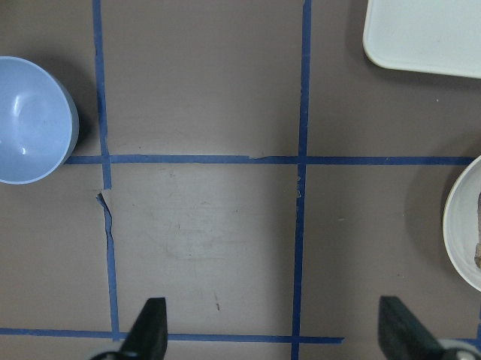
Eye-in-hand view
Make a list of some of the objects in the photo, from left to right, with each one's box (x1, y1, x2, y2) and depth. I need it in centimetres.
1. white bowl: [0, 56, 79, 184], 41.9 cm
2. white plastic tray: [363, 0, 481, 78], 39.1 cm
3. white bowl: [443, 157, 481, 291], 42.1 cm

